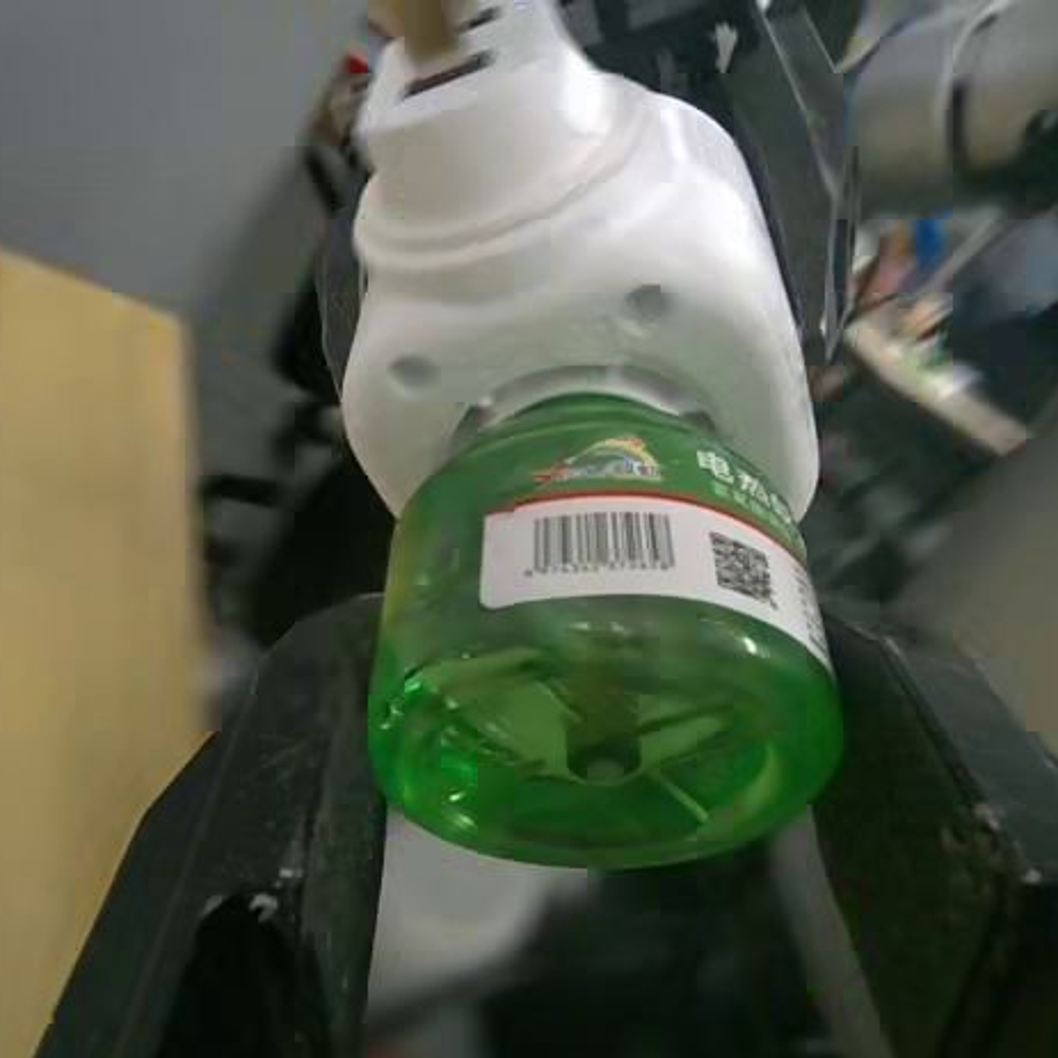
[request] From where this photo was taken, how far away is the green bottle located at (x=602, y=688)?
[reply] roughly 69 millimetres
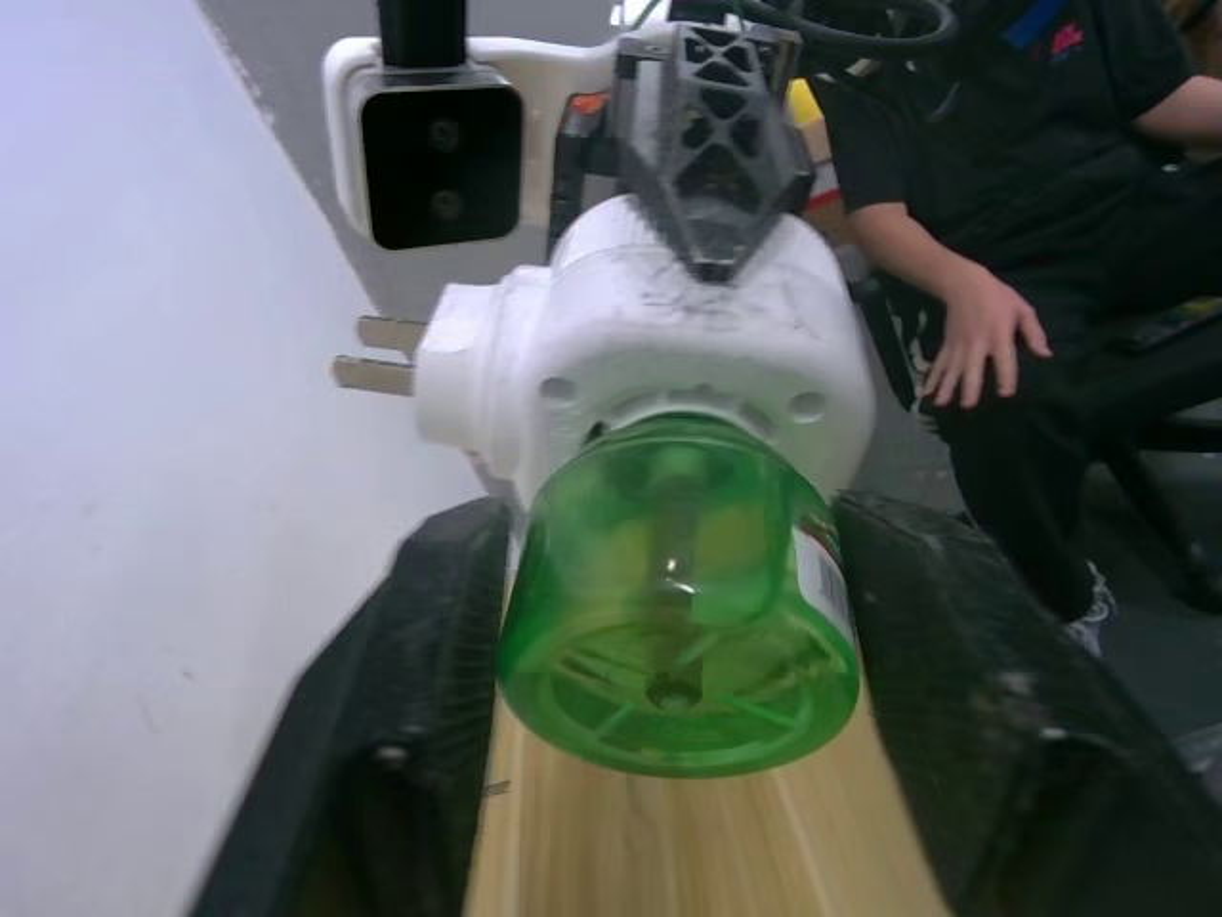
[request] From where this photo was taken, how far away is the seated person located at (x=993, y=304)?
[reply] roughly 854 millimetres
